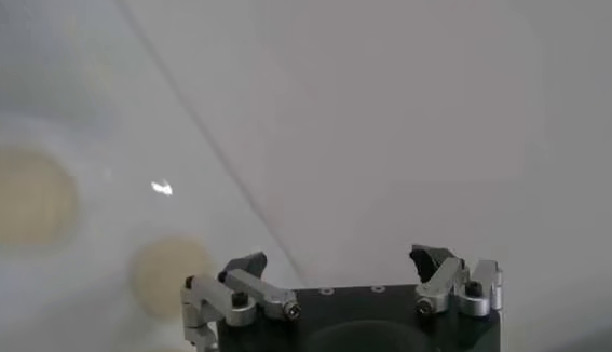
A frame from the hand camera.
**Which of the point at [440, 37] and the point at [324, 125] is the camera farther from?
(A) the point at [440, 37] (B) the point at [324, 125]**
(B) the point at [324, 125]

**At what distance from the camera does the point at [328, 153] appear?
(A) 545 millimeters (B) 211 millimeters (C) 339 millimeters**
(A) 545 millimeters

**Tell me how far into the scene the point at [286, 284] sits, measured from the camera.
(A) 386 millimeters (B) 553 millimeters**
(B) 553 millimeters

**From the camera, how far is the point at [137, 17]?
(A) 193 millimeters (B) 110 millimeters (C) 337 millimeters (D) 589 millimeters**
(D) 589 millimeters

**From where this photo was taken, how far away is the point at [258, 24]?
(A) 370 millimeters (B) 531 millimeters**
(B) 531 millimeters

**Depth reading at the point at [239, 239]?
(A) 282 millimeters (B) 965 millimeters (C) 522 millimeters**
(C) 522 millimeters

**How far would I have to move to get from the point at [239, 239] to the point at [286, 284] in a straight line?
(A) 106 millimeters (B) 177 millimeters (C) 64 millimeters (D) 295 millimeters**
(A) 106 millimeters

